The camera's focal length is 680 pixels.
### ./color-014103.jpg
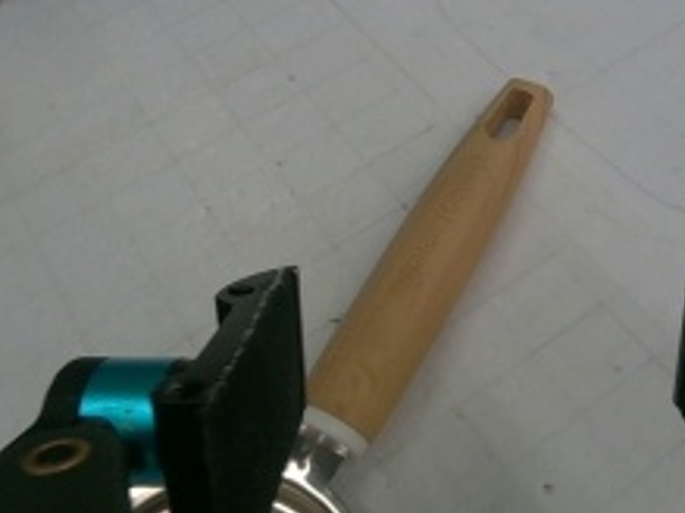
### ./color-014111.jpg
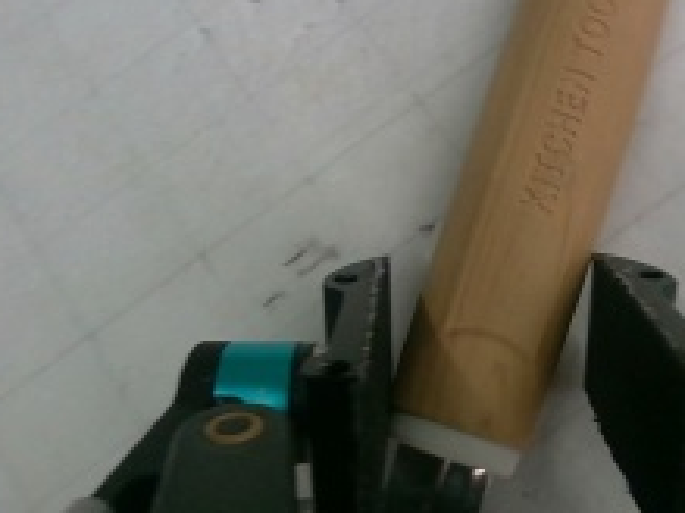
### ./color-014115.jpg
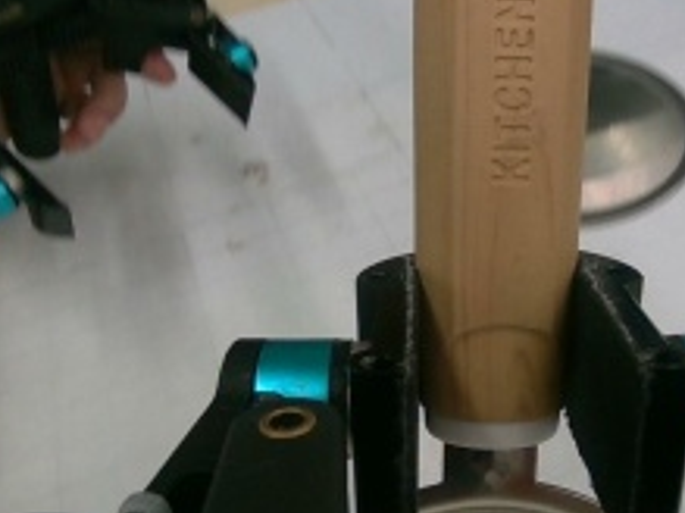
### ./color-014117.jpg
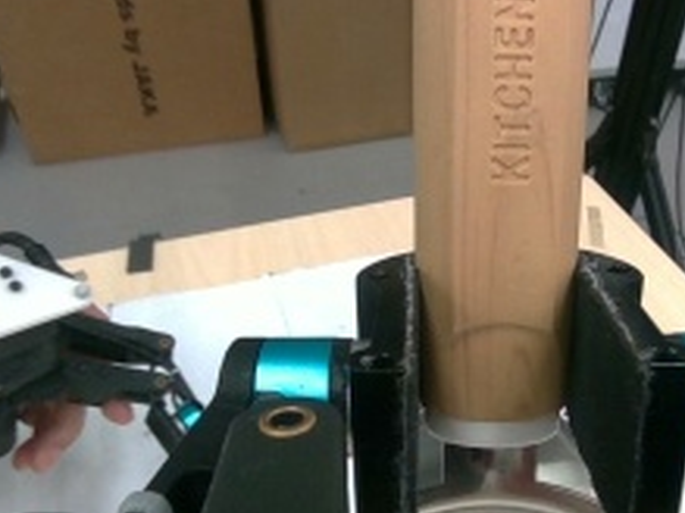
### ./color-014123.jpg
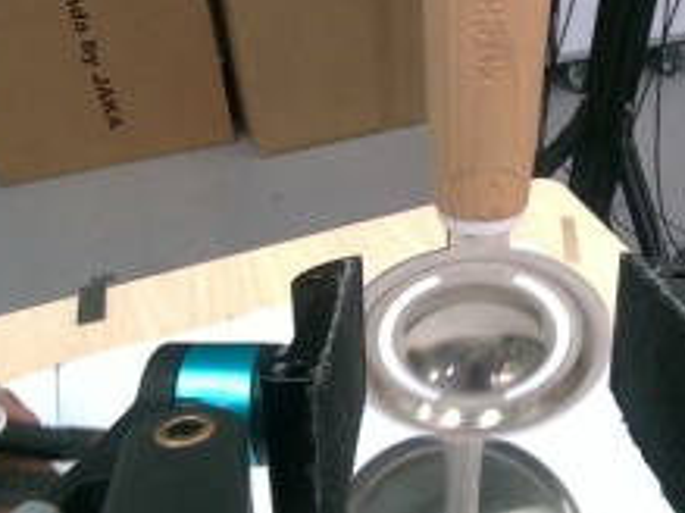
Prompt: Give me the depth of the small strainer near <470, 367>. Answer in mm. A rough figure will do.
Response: Close to 165 millimeters.

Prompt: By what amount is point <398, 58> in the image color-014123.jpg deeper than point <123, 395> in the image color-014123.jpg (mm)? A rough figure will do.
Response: Depth difference is 1439 millimeters.

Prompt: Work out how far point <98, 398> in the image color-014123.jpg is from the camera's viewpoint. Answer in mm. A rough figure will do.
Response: Somewhere near 482 millimeters.

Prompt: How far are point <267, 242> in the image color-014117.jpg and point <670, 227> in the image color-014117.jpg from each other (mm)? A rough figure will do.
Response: 1061 millimeters

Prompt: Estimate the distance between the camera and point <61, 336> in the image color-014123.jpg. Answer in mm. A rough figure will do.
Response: It's about 556 millimeters away.

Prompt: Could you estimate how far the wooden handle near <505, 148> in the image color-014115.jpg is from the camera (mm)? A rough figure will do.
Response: I'd say 90 millimeters.

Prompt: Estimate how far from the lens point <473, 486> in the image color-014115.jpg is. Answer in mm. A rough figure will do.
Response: I'd say 96 millimeters.

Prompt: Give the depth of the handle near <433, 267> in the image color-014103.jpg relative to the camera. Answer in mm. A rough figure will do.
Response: Somewhere near 167 millimeters.

